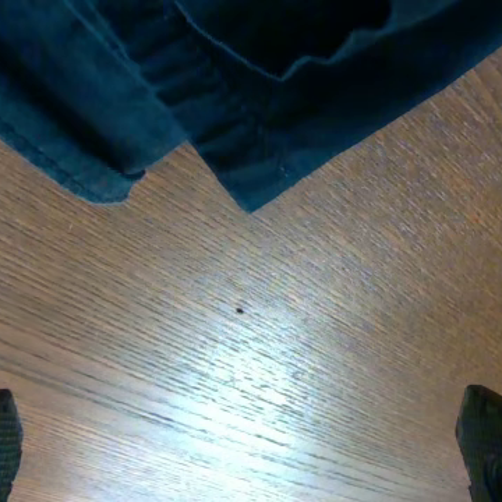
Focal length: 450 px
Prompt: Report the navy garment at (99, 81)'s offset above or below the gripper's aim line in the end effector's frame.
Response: It's 6.3 cm up in the gripper's frame.

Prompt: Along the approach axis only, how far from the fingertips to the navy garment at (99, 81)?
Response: It's 2.5 cm.

